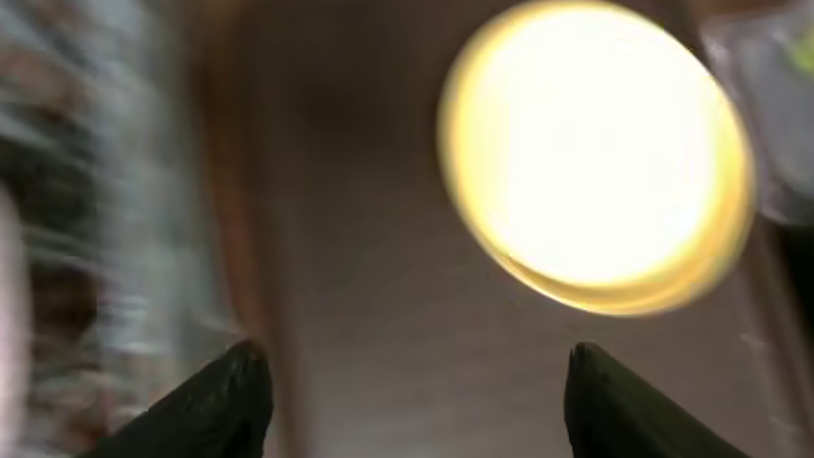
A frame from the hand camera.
Query: How far ahead along the tool axis is the yellow plate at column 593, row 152 from the TCP? (in cm) Return JSON.
Result: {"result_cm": 22.4}
Query: How big is the sideways gap from the hand to the yellow plate, and which way? (in cm) Return JSON. Count right as positive.
Result: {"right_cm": 11.2}
